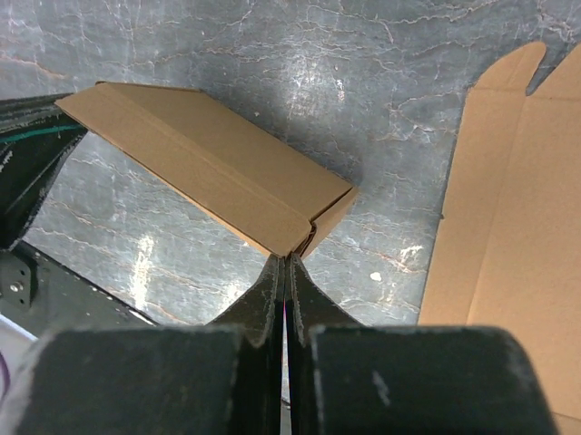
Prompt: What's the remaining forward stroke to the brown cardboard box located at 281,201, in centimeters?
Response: 2.6 cm.

